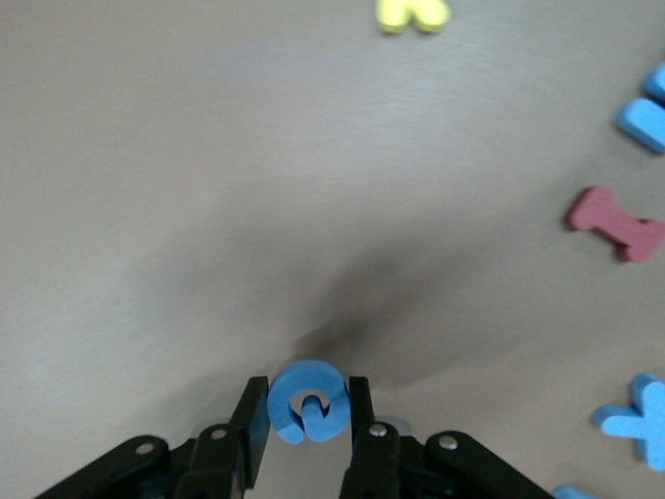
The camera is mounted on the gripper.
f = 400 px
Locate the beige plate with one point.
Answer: Not visible
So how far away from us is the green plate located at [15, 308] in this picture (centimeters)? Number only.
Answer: Green plate not visible
